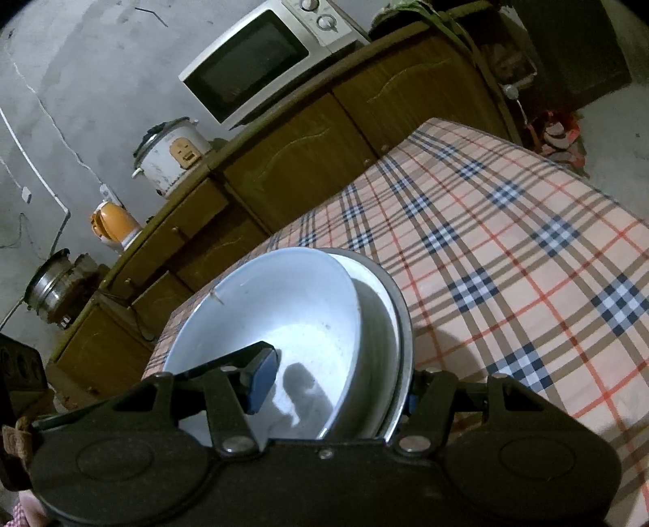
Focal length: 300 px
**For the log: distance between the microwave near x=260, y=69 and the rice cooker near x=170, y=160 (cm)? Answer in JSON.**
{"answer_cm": 43.7}

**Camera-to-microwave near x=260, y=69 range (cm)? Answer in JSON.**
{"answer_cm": 64.3}

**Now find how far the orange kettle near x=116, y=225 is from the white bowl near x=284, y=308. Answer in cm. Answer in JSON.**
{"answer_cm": 116.7}

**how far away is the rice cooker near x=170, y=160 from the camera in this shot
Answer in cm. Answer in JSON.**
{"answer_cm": 86.2}

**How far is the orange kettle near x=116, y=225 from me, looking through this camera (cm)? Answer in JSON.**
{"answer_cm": 97.7}

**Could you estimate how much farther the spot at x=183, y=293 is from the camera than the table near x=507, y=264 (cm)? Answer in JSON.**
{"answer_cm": 75.5}

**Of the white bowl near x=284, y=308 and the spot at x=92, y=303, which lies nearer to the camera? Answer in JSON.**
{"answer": "white bowl near x=284, y=308"}

